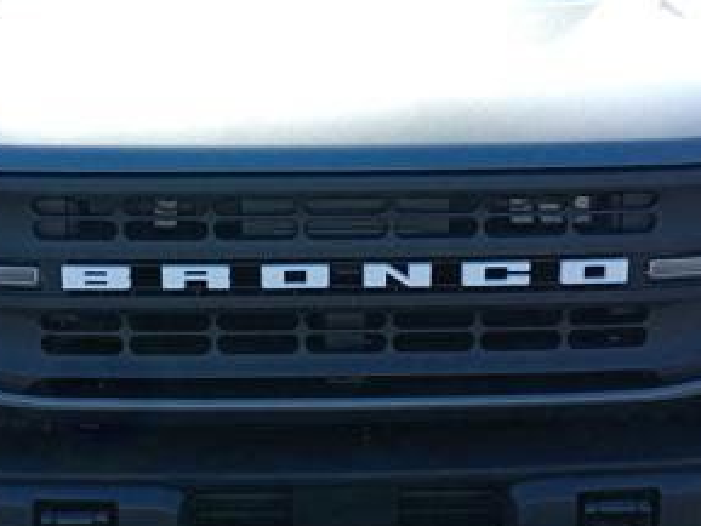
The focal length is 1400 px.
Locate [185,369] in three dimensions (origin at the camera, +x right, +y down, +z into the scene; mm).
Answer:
(-271, 175, 2290)

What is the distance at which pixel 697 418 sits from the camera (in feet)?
7.87

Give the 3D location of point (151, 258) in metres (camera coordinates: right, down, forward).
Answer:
(-0.32, -0.01, 2.23)

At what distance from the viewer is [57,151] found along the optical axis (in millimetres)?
2223

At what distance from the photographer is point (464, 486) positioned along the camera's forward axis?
2.29 m

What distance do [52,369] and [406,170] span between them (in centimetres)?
66

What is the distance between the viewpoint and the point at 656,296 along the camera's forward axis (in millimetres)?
2321

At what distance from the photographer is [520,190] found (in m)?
2.22

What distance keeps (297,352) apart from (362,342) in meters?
0.11

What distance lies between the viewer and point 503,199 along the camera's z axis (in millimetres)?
2251

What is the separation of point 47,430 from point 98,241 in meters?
0.34

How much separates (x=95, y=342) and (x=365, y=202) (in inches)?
19.9

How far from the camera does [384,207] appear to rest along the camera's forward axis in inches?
88.0

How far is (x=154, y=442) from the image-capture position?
2.31 meters

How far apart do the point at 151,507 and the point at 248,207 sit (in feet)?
1.64

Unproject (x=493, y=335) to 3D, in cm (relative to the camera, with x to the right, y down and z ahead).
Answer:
(24, 12, 233)

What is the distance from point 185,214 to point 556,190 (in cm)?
59

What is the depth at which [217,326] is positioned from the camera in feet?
7.52
